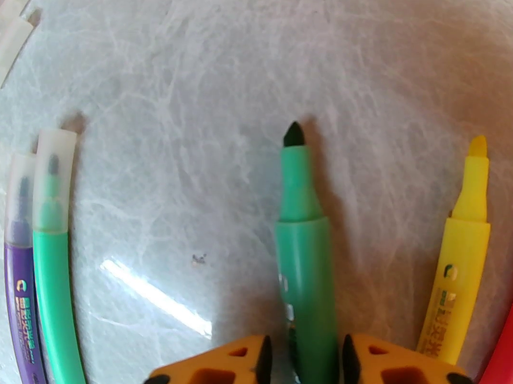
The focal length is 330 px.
Q1. Suppose this picture is shown in a mirrored, selfie-style preview. Does the teal marker at (50, 258) appear on the left or right side of the uncapped green marker at (303, 251)?
A1. Right.

Q2. Suppose a sheet of paper hides the photo's left half. Would most of the teal marker at (50, 258) be hidden?
A2. Yes.

